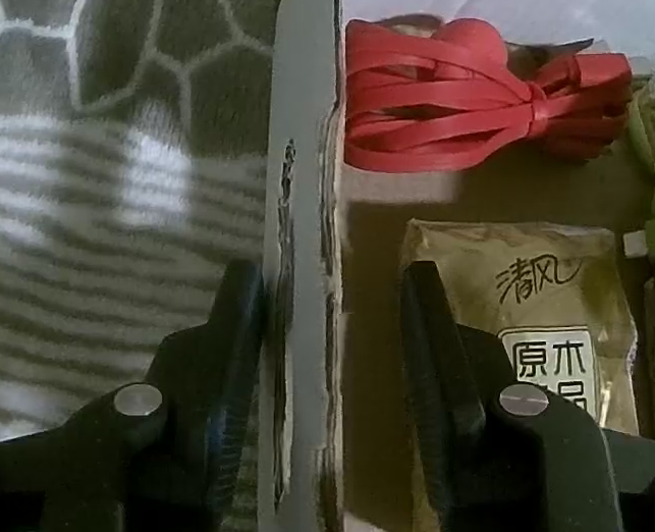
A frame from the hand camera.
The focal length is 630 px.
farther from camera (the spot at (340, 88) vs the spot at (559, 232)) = the spot at (559, 232)
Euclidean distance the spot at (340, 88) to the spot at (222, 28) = 80 mm
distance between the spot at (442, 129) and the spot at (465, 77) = 13 mm
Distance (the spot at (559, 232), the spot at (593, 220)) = 39 mm
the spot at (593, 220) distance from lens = 167 mm
